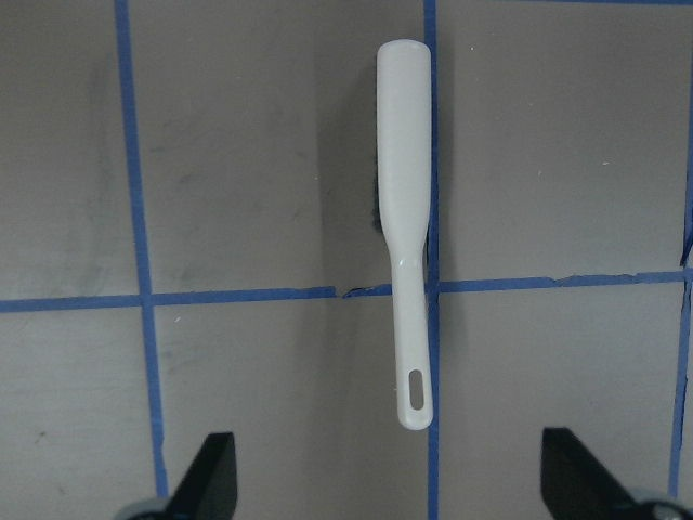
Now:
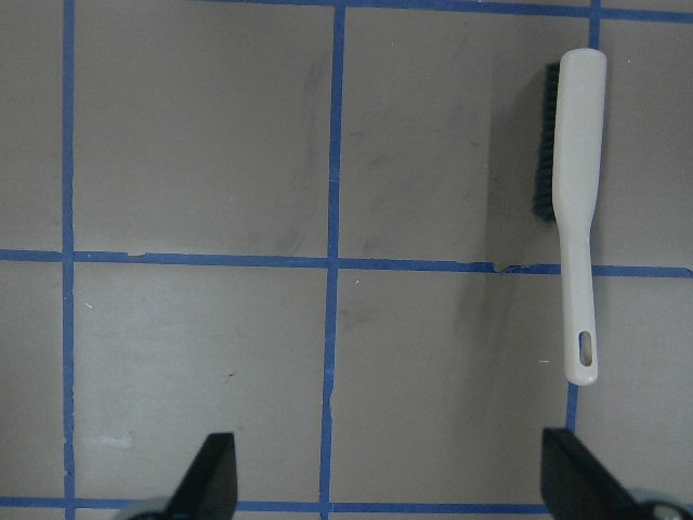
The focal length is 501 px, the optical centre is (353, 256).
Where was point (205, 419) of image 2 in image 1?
[18, 484]
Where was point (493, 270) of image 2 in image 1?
[334, 295]
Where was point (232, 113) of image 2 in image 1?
[2, 132]
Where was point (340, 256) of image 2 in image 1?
[154, 291]
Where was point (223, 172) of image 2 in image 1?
[1, 204]
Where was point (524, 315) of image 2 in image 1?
[373, 341]
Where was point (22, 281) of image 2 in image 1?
out of view
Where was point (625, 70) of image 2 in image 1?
[468, 58]
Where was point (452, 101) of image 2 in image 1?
[269, 104]
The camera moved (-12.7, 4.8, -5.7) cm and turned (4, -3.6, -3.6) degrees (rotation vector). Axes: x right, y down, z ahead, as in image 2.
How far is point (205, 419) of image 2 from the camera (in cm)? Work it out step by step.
Same point in image 1: (18, 484)
Lens distortion: small
With the camera's turn undone = (18, 484) rotated by (-4, 3.6, 3.6) degrees = (37, 497)
Shift in x = 37 - 205 = -168 px
Pixels from centre = 37 - 353 = -316 px
Depth = (focal length · move right - pixels from centre · move ahead) / shift = (501 · (-12.7) - (-316) · (-5.7)) / (-168) = (-6362.7 - 1801.2) / (-168) = -8163.9 / (-168) = 48.6 cm
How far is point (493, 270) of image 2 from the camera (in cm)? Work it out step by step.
Same point in image 1: (334, 295)
Lens distortion: small
With the camera's turn undone = (334, 295) rotated by (-4, 3.6, 3.6) degrees = (362, 330)
Shift in x = 362 - 493 = -131 px
Pixels from centre = 362 - 353 = 9 px
Depth = (focal length · move right - pixels from centre · move ahead) / shift = (501 · (-12.7) - 9 · (-5.7)) / (-131) = (-6362.7 - (-51.3)) / (-131) = -6311.4 / (-131) = 48.2 cm
